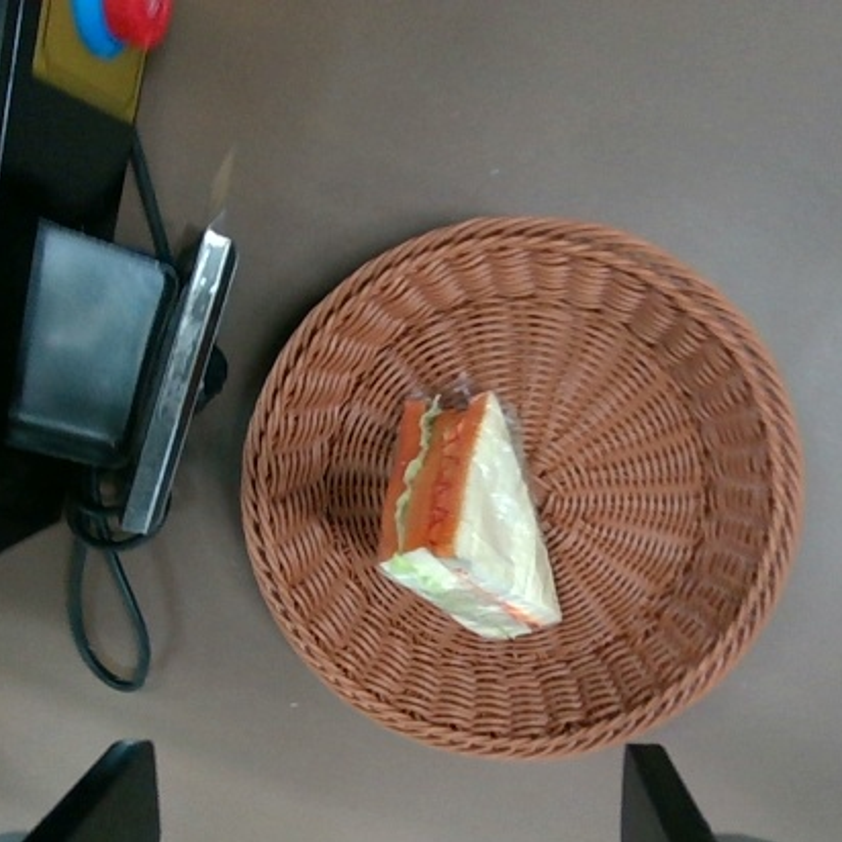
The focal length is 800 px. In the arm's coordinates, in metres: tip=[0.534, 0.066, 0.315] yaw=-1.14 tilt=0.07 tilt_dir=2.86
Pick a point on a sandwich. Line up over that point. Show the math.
Sandwich: at (460, 530)
Spot straight below the gripper: (444, 528)
Error right in the image ≈ 0.008 m
Error up in the image ≈ 0.000 m
Image right, in the arm's axes = (cos(yaw), sin(yaw)) = (cos(-1.14), sin(-1.14)) = (0.418, -0.909)
Image up, in the arm's axes = (-sin(yaw), cos(yaw)) = (0.909, 0.418)
Move = error right × image right + error up × image up = 0.008 × (0.418, -0.909) + 0.000 × (0.909, 0.418) = (0.003, -0.007) m
New position = tip + move = (0.534, 0.066) + (0.003, -0.007) = (0.537, 0.059) m
Distance to move = √(0.003² + (-0.007)²) = 0.008 m
Lined up before moving (within 0.02 m)? 0.008 < 0.02, so yes
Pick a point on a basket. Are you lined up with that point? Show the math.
Basket: at (642, 389)
Spot straight below the gripper: (444, 528)
Error right in the image ≈ 0.104 m
Error up in the image ≈ 0.051 m
Image right, in the arm's axes = (cos(yaw), sin(yaw)) = (cos(-1.14), sin(-1.14)) = (0.418, -0.909)
Image up, in the arm's axes = (-sin(yaw), cos(yaw)) = (0.909, 0.418)
Move = error right × image right + error up × image up = 0.104 × (0.418, -0.909) + 0.051 × (0.909, 0.418) = (0.090, -0.073) m
New position = tip + move = (0.534, 0.066) + (0.090, -0.073) = (0.624, -0.007) m
Distance to move = √(0.090² + (-0.073)²) = 0.116 m
Lined up (within 0.02 m)? 0.116 ≥ 0.02, so no
